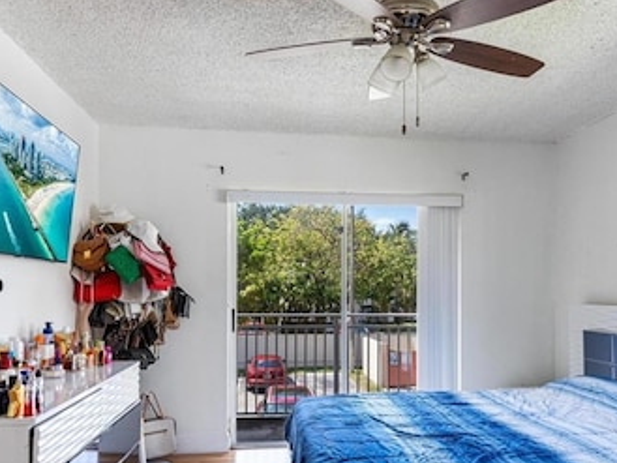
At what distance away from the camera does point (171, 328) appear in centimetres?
398

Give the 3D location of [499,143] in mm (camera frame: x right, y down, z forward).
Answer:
(1623, -721, 4451)

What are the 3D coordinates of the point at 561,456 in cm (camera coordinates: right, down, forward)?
(100, 89, 193)

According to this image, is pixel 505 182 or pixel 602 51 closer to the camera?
pixel 602 51

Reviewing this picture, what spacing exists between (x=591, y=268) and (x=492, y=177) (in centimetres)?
110

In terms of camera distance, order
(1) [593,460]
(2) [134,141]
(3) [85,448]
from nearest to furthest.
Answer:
(1) [593,460] → (3) [85,448] → (2) [134,141]

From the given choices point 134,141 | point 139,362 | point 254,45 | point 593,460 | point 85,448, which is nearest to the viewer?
point 593,460

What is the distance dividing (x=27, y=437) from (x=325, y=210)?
3.20 m

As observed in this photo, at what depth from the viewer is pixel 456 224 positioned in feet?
14.4

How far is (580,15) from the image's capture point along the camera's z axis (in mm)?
2451

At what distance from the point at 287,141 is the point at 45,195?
1966 millimetres

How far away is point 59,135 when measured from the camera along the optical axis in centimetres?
296

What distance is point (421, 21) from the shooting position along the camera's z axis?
6.70ft

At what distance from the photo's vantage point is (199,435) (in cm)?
393

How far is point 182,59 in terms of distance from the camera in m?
2.98

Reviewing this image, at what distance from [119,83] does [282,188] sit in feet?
4.62

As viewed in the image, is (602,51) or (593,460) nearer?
(593,460)

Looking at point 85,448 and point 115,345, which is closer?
point 85,448

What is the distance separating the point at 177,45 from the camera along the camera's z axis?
282 cm

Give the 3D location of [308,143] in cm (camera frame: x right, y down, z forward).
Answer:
(1, -68, 429)

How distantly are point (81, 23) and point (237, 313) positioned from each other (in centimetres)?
238

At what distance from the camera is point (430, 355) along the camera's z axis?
14.0ft

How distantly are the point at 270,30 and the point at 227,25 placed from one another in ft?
0.66
